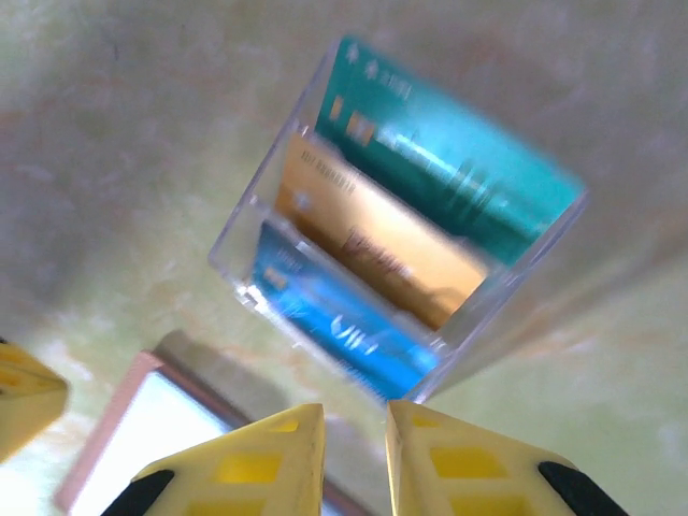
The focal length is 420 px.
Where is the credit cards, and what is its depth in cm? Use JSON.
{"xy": [409, 205], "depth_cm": 16.2}
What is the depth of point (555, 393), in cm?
18.6
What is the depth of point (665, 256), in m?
0.18
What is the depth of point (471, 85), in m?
0.20
